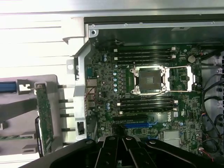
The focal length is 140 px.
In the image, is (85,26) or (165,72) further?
(165,72)

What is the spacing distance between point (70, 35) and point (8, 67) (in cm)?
27.5

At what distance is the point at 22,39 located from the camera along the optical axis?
1.207 ft

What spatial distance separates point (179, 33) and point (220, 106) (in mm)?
257

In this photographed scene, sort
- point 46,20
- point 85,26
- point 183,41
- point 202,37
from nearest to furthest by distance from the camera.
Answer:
point 85,26 < point 202,37 < point 183,41 < point 46,20

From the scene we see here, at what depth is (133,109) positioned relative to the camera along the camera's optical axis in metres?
0.359

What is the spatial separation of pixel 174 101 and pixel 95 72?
21.6 cm

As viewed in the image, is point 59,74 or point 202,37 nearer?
point 202,37

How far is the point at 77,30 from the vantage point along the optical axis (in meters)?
0.204

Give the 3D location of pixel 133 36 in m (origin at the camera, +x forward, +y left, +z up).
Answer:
(0.268, -0.042, 0.096)

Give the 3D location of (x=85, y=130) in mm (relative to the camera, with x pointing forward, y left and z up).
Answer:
(211, 40, -68)

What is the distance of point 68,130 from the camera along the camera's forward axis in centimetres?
37.8

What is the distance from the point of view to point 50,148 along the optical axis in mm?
332

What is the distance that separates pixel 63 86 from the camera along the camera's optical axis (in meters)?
0.374

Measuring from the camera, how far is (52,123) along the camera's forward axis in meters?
0.356

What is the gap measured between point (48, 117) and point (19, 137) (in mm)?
101

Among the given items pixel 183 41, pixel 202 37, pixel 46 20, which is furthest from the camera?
pixel 46 20

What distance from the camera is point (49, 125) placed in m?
0.335

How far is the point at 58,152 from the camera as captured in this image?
8.6 centimetres

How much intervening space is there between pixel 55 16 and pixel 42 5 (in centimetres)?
4.4

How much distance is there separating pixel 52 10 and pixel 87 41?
24.1 cm

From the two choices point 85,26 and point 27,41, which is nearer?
point 85,26

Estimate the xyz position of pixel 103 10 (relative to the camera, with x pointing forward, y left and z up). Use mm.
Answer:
(370, 23, 203)
